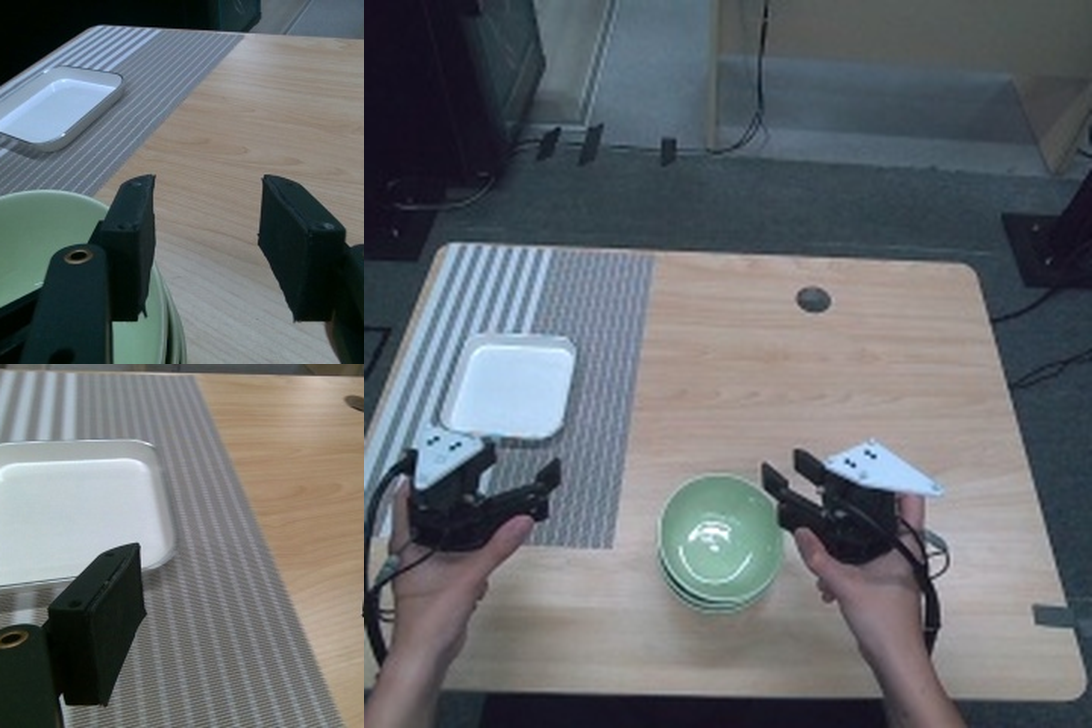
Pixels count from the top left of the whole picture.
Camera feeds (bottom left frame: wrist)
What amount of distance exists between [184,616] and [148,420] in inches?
9.48

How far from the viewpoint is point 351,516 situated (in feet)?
0.967

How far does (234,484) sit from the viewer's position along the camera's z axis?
0.313m

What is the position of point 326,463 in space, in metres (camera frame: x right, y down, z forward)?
(0.160, -0.092, 0.346)

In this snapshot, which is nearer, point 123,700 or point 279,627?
point 123,700

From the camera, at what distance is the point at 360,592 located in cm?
24.3

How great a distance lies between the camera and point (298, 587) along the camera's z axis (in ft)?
0.796

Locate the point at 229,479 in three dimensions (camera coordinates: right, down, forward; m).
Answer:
(0.047, -0.064, 0.317)

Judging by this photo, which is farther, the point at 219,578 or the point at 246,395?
the point at 246,395

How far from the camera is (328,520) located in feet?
0.949

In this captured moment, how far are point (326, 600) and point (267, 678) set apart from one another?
3.12 inches

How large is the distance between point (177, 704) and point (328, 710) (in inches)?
3.57

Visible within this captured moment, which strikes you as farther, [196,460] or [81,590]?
[196,460]

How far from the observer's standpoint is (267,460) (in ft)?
1.122

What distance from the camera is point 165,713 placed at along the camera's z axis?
18.7cm

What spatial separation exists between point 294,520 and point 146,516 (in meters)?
0.131

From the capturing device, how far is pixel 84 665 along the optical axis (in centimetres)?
7.6

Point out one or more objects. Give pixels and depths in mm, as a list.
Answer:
- mat [223, 592]: 238 mm
- tray [56, 507]: 281 mm
